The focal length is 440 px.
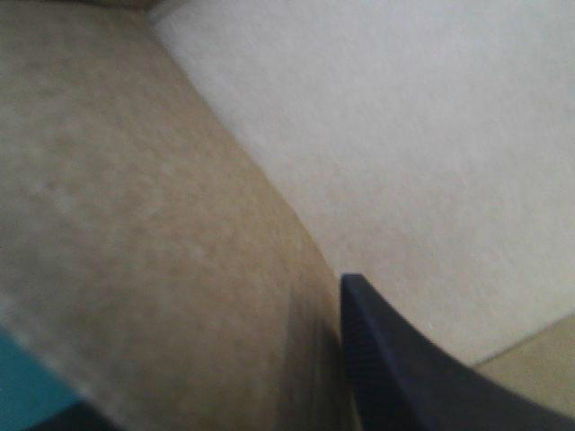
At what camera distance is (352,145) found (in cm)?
16.4

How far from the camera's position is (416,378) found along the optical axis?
0.07 meters

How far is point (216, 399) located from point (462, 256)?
131 mm

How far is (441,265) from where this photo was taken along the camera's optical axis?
170 millimetres

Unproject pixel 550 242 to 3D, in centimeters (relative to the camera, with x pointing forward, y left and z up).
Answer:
(16.5, -9.8, -1.8)

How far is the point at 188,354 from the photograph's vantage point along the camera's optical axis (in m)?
0.06

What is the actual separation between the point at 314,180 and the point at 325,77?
3.8cm

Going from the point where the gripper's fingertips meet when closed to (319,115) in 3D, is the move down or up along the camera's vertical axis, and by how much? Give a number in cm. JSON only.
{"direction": "up", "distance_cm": 6.0}

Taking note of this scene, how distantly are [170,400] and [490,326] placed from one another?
6.02 inches

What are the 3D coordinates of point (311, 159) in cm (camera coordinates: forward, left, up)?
(16.6, -1.0, 1.3)

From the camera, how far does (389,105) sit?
0.524ft

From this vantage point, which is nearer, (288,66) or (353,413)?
(353,413)

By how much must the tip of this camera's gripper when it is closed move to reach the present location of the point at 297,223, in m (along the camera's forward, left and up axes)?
(0.043, -0.003, 0.021)

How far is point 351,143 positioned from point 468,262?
64mm

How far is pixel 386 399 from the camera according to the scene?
0.07 m

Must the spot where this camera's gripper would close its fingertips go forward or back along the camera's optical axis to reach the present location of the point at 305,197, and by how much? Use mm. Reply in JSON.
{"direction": "forward", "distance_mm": 50}

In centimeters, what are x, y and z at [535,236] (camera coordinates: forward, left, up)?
(16.5, -9.2, -1.6)

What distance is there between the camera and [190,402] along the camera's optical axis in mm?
59

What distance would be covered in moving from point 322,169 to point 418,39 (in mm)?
55

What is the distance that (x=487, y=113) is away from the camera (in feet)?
0.52

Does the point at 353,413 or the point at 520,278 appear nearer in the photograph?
the point at 353,413

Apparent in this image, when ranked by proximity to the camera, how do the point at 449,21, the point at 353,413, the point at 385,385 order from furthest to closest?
the point at 449,21 > the point at 353,413 > the point at 385,385

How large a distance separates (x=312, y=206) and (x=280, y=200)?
0.60 inches

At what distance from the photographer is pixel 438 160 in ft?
0.53

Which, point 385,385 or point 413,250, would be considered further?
point 413,250

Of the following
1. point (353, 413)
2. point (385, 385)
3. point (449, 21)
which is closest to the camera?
point (385, 385)

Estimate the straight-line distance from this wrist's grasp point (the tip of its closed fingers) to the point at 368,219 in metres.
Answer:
0.06
